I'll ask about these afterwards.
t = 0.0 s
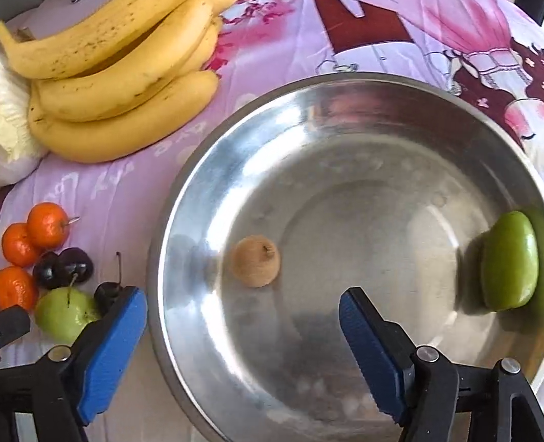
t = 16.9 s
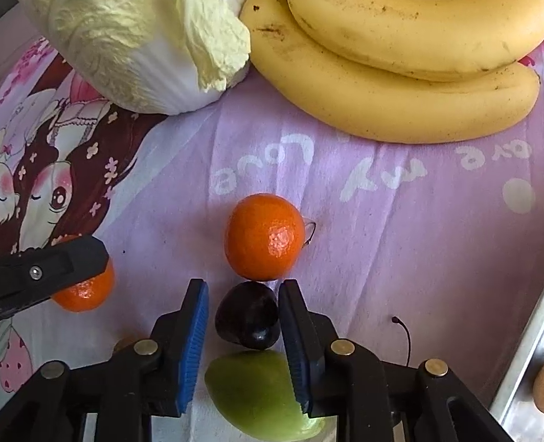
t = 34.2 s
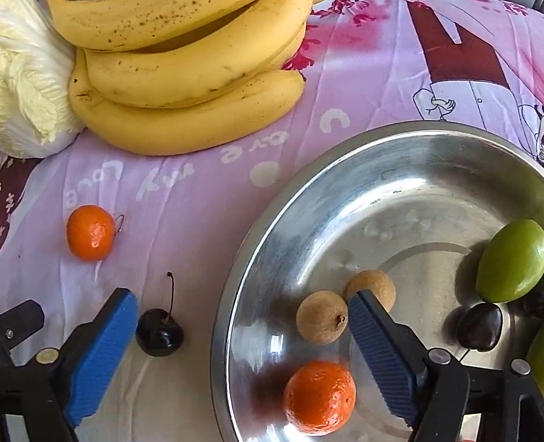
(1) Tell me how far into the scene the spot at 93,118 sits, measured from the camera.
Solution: 187 mm
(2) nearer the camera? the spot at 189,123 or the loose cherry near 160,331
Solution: The loose cherry near 160,331
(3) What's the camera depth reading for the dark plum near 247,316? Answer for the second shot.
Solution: 121 mm
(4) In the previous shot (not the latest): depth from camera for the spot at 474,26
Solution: 90 mm
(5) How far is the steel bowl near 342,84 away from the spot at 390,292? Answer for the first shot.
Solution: 127 mm
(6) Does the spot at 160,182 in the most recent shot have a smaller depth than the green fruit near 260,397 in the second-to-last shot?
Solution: Nope
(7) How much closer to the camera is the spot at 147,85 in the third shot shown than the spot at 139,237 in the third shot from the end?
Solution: 35 mm
